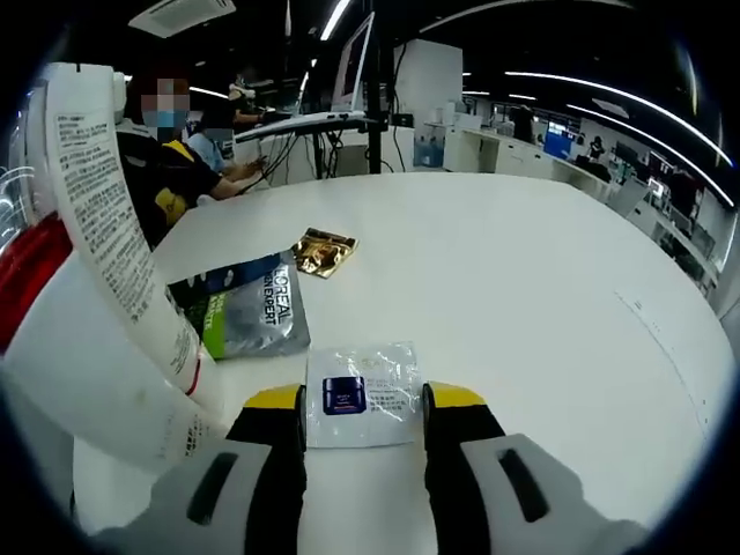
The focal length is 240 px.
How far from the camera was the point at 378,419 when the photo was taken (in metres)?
0.111

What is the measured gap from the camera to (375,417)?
112 millimetres

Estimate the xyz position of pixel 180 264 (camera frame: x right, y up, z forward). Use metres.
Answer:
(-0.223, 0.016, 0.231)

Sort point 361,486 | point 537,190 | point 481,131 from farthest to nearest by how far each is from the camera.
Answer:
point 481,131
point 537,190
point 361,486

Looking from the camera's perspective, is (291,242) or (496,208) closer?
(291,242)

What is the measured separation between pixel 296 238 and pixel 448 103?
3.845 metres

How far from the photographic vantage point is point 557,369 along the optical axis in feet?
0.398

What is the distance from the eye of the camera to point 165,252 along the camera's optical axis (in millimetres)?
258

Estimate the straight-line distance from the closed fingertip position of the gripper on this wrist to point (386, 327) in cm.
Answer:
4.1

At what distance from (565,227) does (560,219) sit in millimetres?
38

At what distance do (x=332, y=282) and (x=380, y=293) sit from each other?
0.042 m

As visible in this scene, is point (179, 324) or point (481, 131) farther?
point (481, 131)

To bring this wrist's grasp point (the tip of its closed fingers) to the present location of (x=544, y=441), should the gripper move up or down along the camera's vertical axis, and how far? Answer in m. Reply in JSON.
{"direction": "down", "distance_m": 0.036}

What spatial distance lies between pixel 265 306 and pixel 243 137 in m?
0.395

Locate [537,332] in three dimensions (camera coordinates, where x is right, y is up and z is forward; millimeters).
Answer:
(129, -42, 149)

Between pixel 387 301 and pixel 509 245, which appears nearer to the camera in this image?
pixel 387 301

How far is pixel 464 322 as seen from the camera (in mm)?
163

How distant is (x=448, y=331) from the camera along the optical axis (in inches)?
6.20

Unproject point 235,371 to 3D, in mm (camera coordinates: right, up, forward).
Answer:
(-83, -59, 130)

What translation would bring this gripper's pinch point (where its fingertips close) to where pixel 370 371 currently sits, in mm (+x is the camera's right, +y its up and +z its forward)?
(-9, 1, 7)

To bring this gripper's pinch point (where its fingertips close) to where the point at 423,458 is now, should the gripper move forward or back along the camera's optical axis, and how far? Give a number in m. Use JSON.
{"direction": "back", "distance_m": 0.035}

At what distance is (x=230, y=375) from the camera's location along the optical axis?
0.128 m

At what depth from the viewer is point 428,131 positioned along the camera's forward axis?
337.3cm

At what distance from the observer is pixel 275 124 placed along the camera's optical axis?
414 millimetres

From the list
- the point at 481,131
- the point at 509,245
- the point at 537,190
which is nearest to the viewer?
the point at 509,245

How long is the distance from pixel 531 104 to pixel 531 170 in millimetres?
3353
